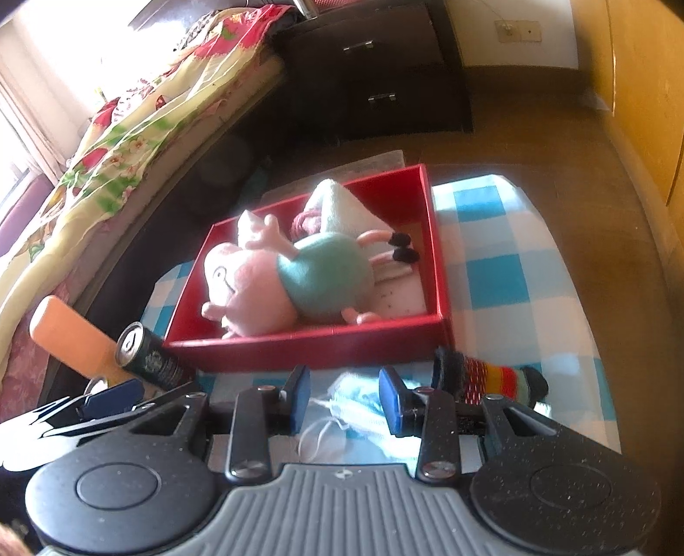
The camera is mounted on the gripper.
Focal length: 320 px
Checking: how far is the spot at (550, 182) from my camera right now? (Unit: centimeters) Around 67.6 cm.
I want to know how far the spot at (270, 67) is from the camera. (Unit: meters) Around 0.857 m.
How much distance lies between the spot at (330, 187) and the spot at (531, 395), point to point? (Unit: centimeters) Looks like 25.5 cm.
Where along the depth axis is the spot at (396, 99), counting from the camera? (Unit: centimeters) About 91.2 cm from the camera.
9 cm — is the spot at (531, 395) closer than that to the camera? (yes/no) no
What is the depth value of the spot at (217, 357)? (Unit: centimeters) 30.4 cm from the camera.
